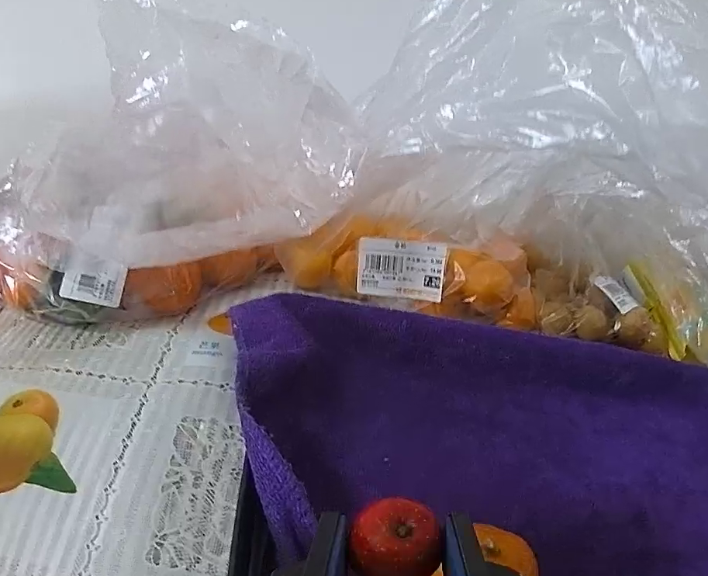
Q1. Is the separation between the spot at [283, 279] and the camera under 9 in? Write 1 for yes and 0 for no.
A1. 0

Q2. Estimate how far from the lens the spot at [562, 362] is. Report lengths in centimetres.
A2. 24.4 cm

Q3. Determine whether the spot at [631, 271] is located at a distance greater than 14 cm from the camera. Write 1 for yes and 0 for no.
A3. 1

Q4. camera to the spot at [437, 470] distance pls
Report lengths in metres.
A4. 0.195 m

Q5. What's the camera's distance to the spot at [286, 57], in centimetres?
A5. 18.0 cm

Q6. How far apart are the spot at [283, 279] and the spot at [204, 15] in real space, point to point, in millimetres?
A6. 185 mm

